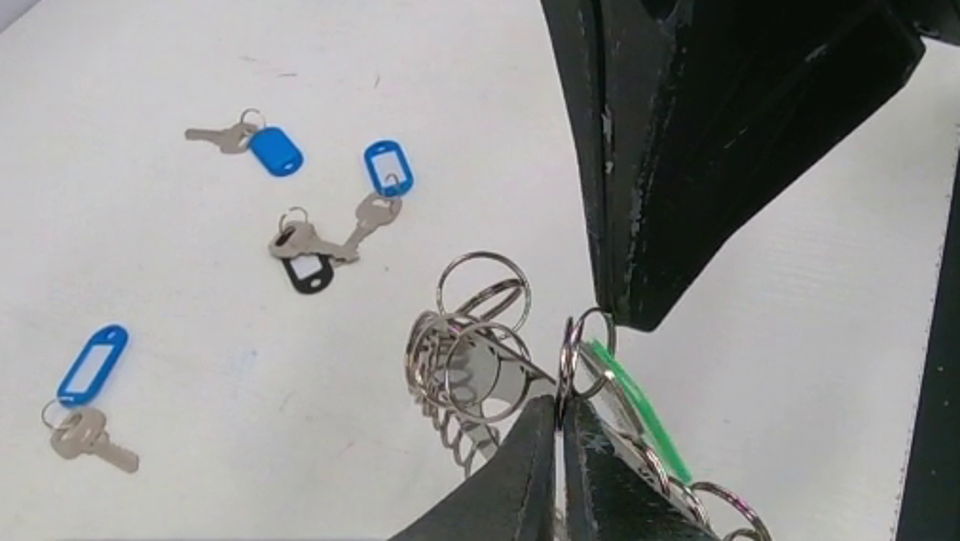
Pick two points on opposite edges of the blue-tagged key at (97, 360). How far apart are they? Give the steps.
Real span ≈ 4.6 cm
Endpoints: (68, 405), (119, 327)
Span in pixels = √((119 - 68)² + (405 - 327)²) = 93 px
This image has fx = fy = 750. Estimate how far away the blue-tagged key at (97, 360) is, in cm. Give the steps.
Distance = focal length × real span / span in pixels = 750 × 4.6 / 93 = 37.1 cm
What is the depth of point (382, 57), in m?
0.49
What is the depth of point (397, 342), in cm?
35.8
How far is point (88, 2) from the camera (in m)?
0.59
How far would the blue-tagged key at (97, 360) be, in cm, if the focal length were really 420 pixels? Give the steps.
Distance = focal length × real span / span in pixels = 420 × 4.6 / 93 = 20.8 cm
